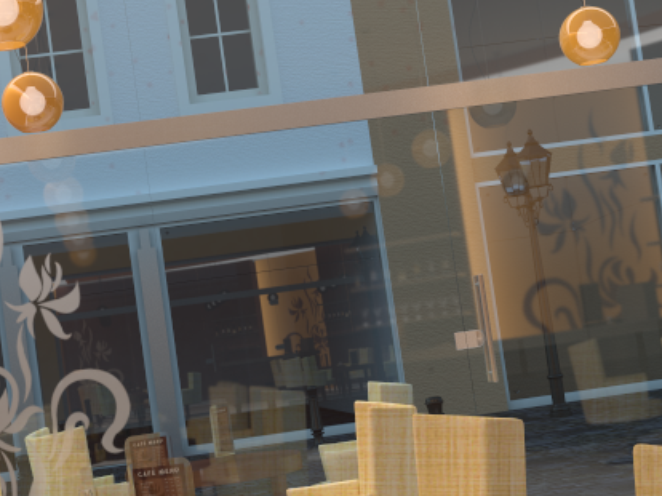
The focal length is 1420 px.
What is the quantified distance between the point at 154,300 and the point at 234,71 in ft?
4.44

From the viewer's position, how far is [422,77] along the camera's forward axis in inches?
318

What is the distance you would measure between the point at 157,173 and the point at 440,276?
5.51ft

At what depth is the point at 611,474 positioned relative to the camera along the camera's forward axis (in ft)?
26.4

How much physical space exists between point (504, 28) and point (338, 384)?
2240 mm

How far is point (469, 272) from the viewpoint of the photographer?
26.3ft

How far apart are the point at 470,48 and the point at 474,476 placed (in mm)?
3964

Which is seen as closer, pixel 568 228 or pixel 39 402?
pixel 39 402

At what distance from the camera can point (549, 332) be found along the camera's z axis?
26.4 ft

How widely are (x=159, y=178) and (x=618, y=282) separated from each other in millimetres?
2651

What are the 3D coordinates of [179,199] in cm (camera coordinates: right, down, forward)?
(-84, -27, 781)

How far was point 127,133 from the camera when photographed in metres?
7.79

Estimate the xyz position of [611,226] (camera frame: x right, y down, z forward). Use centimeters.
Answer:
(158, -12, 816)

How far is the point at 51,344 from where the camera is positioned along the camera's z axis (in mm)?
7641

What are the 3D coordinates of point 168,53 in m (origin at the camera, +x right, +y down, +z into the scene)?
(-0.91, -1.08, 7.87)

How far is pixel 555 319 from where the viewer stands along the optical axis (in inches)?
318

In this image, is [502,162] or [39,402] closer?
[39,402]

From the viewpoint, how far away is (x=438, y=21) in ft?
26.6

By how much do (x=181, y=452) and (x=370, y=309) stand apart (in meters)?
1.31

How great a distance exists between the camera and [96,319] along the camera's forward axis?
25.2ft
